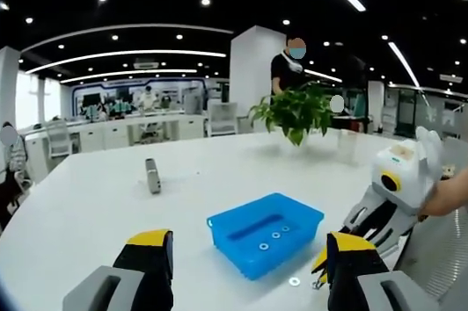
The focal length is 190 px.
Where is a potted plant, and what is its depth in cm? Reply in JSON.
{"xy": [301, 110], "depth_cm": 71.2}
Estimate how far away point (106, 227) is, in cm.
26.8
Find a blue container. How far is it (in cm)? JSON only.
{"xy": [258, 235], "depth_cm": 30.9}
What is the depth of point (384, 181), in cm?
15.0
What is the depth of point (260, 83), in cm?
307.4
